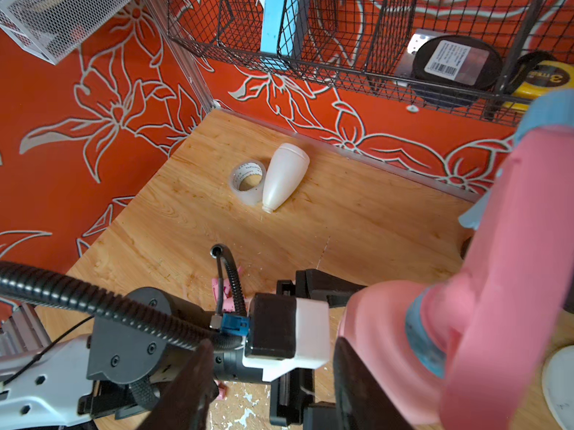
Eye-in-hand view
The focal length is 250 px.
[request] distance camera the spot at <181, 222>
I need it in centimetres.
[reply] 61 cm
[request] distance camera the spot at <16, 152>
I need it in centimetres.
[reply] 49 cm
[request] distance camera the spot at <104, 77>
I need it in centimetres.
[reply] 56 cm
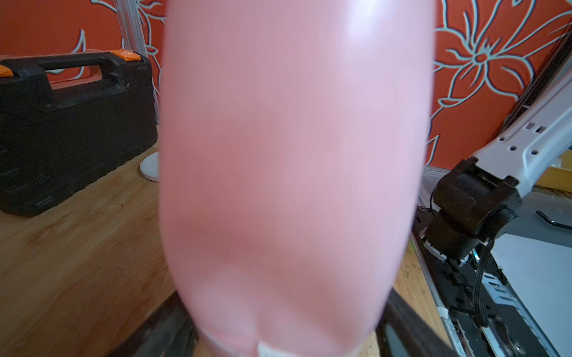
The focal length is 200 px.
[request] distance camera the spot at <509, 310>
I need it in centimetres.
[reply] 28 cm
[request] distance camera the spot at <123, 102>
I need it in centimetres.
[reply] 38 cm
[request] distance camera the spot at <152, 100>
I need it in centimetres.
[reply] 45 cm
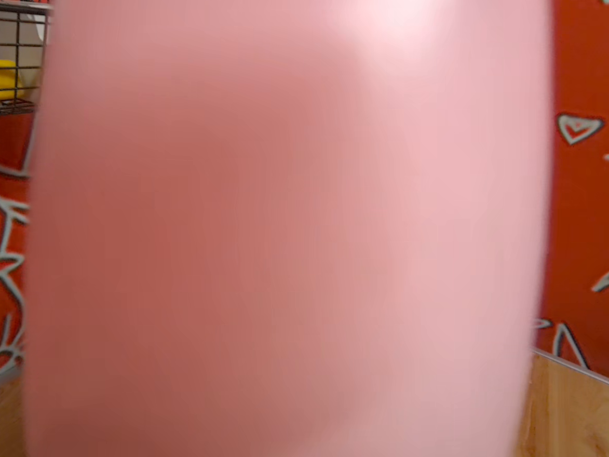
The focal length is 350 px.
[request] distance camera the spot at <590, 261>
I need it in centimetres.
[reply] 48 cm
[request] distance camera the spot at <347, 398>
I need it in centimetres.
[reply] 5 cm
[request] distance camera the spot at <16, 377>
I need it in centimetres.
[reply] 34 cm
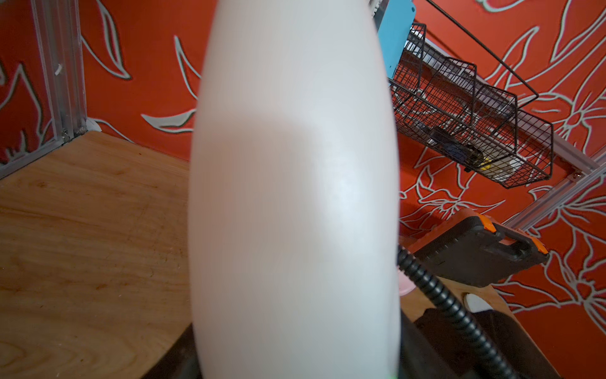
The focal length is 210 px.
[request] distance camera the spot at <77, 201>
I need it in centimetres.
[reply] 31 cm
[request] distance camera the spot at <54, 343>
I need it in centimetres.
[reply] 20 cm
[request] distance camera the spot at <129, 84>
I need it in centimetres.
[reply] 40 cm
